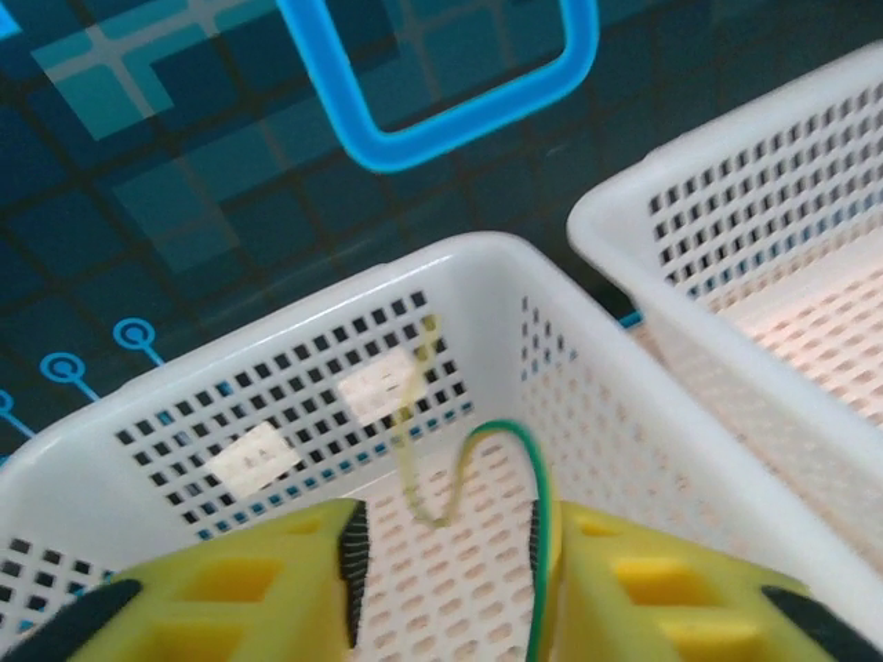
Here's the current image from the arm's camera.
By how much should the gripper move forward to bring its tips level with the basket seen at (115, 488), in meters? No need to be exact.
0.13 meters.

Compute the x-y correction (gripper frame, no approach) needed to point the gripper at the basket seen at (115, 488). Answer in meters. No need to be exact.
Left: 0.16 meters and down: 0.11 meters.

